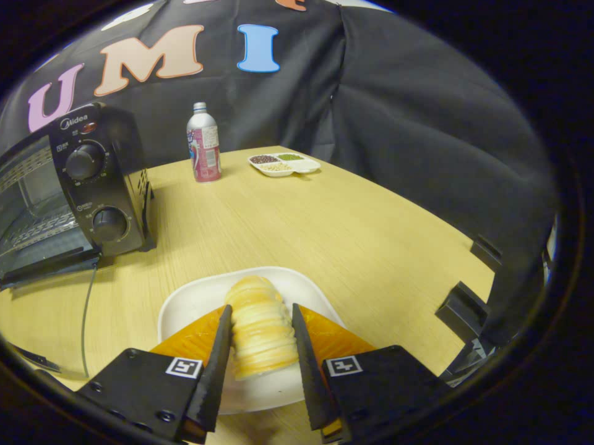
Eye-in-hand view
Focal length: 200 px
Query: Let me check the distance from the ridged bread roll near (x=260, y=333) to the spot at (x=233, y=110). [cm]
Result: 69.9 cm
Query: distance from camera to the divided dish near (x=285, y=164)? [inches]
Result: 17.8 in
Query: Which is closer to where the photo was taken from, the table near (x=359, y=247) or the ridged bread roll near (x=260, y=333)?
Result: the ridged bread roll
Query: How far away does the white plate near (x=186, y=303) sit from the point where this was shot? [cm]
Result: 14.5 cm
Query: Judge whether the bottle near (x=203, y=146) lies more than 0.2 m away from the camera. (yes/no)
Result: yes
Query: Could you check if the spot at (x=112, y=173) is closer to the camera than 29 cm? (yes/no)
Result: yes
